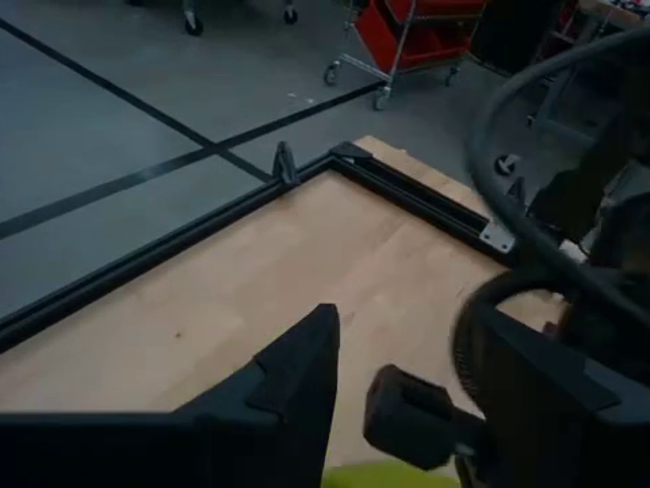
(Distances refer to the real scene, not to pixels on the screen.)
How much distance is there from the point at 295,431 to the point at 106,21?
3695mm

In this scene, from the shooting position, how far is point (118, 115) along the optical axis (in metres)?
2.241

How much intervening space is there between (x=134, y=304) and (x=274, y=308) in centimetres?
14.6

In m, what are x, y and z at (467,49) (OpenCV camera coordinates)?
(1.107, -1.503, 3.295)

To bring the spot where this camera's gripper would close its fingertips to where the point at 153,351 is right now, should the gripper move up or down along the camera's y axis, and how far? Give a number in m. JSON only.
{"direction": "down", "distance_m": 0.085}

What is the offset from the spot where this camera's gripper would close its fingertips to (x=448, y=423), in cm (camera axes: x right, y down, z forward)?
(2.6, 4.8, 5.3)

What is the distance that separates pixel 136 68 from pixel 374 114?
4.737 feet

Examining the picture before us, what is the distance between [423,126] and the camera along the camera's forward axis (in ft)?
9.487

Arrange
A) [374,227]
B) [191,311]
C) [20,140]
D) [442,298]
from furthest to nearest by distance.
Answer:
[20,140]
[374,227]
[442,298]
[191,311]

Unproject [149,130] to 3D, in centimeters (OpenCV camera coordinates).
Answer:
(-83.4, -54.3, 219.1)

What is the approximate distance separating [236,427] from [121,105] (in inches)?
102.11

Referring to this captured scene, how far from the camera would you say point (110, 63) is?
2633mm

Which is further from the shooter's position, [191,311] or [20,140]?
[20,140]

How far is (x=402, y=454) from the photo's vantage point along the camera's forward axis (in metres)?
0.160

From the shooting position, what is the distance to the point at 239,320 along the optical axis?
490mm

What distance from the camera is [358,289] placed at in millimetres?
564

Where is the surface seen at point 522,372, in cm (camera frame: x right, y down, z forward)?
(3.5, 2.2, 7.3)

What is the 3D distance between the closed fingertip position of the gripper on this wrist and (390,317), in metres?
0.440

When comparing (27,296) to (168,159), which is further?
(168,159)

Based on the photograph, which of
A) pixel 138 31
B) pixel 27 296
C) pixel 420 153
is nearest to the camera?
pixel 27 296

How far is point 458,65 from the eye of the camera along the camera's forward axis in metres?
3.550

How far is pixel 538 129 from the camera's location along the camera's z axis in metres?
3.270

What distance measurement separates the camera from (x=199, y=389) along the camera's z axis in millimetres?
421

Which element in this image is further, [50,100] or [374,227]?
[50,100]

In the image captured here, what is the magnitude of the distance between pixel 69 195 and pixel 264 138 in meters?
0.962

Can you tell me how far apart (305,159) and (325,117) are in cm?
55.7

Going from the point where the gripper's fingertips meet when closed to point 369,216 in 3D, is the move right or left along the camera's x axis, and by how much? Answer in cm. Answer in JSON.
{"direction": "right", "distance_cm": 5.1}
